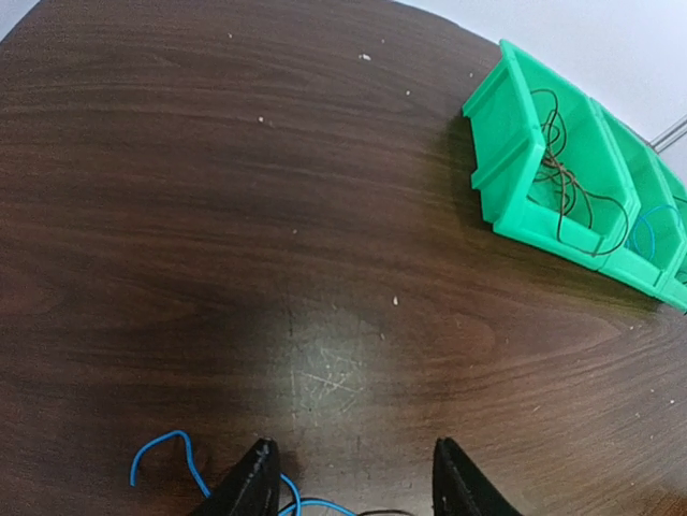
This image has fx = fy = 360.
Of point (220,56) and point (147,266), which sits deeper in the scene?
Point (220,56)
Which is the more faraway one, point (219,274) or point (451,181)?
Point (451,181)
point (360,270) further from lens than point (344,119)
Nope
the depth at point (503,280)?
9.9 inches
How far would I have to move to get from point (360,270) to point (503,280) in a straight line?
4.5 inches
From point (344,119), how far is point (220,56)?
4.6 inches
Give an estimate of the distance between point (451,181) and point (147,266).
8.7 inches
